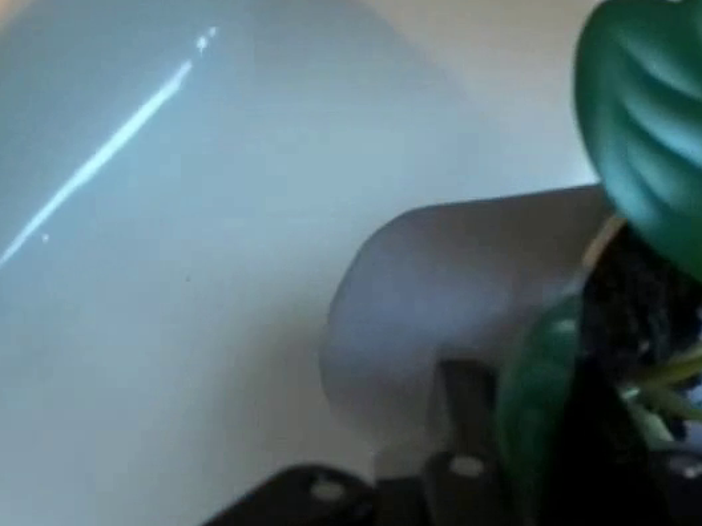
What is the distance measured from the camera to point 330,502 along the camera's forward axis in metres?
0.115

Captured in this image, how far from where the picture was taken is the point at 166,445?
1.374 ft

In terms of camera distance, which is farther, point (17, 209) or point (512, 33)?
point (17, 209)

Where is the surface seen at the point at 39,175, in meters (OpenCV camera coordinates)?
(-0.118, -0.033, 0.371)

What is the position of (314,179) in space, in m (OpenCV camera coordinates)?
(-0.015, -0.034, 0.402)

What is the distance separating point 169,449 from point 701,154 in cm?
31.6

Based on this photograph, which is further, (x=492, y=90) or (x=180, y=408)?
(x=180, y=408)

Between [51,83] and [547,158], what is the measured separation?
0.604ft

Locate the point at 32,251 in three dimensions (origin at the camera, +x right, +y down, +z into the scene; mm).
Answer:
(-122, -4, 373)

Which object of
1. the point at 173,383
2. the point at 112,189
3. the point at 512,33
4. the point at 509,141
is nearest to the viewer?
the point at 512,33

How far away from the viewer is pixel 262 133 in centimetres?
39.9

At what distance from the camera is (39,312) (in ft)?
1.235

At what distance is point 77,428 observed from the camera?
1.296 ft

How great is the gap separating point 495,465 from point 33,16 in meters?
0.290

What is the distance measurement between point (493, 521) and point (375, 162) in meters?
0.286

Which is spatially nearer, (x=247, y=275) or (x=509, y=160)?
(x=509, y=160)

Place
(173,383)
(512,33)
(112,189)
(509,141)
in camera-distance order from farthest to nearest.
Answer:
(173,383) → (112,189) → (509,141) → (512,33)

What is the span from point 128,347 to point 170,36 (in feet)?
0.410

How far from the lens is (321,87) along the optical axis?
0.389 meters

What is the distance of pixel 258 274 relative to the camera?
1.358 ft

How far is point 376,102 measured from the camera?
378 millimetres

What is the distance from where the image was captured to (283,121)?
39.7 centimetres

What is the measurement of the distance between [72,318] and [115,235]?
3.7cm
